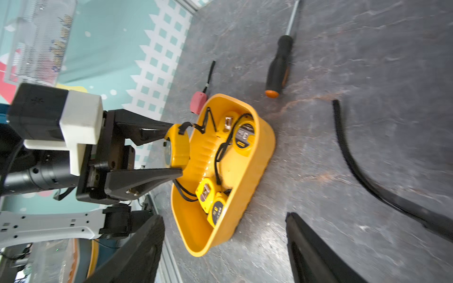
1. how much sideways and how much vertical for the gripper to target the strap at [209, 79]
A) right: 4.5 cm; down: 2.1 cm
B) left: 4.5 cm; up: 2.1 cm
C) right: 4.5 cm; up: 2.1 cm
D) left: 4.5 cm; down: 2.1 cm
B
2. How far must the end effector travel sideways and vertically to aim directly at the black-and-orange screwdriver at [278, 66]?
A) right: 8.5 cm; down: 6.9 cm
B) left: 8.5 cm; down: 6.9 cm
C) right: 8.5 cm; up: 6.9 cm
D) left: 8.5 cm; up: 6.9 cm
C
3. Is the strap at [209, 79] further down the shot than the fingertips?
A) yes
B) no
B
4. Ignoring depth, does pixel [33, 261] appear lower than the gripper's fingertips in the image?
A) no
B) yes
B
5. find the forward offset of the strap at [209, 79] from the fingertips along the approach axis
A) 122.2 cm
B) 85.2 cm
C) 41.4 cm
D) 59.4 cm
C
